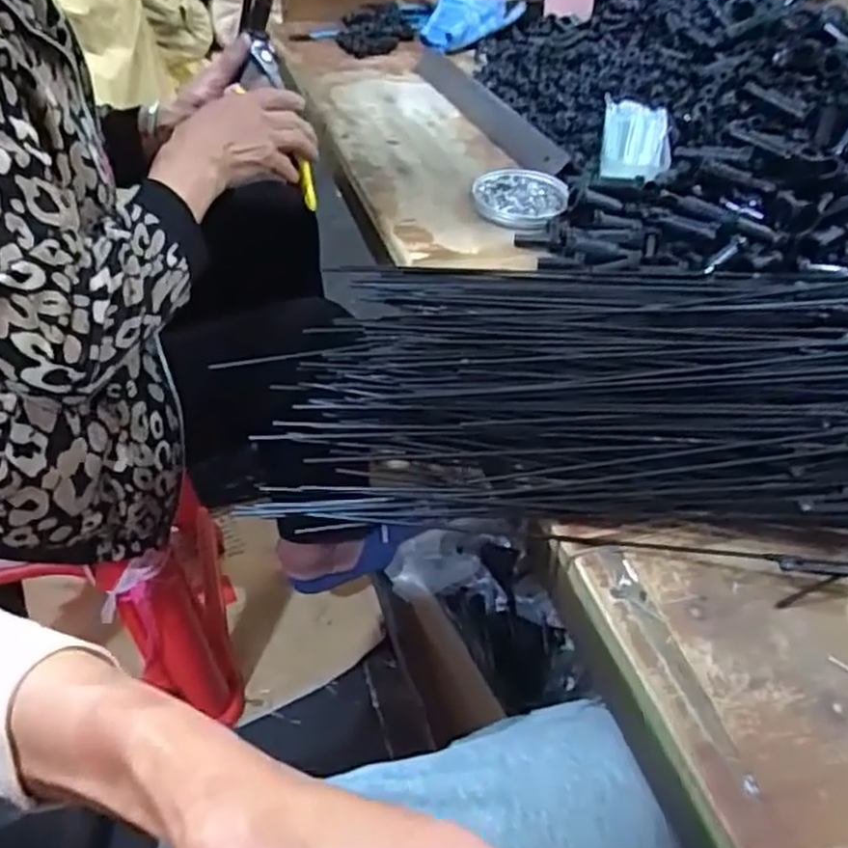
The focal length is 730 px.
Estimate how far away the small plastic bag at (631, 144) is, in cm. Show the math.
Opposite edges: (633, 101), (633, 183)
Real span ≈ 7.9 cm
Apparent span = 183 − 101 = 82 px
Distance from the camera = focal length × real span ÷ apparent span = 730 × 7.9 ÷ 82 = 70.3 cm
